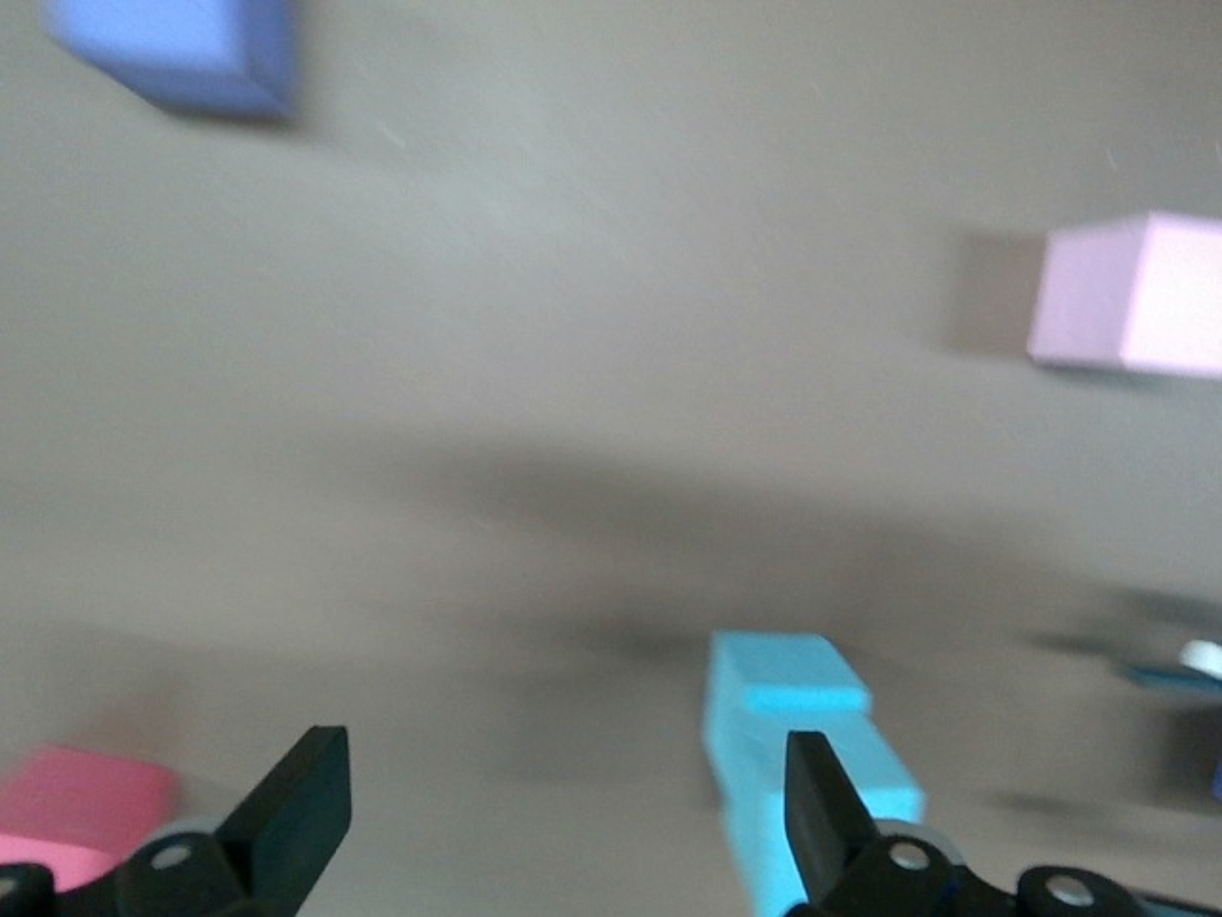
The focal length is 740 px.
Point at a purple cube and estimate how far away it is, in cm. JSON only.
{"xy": [1131, 291], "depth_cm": 29.8}
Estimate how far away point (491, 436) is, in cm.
35.5
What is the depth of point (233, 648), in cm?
36.6
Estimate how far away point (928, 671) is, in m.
0.40
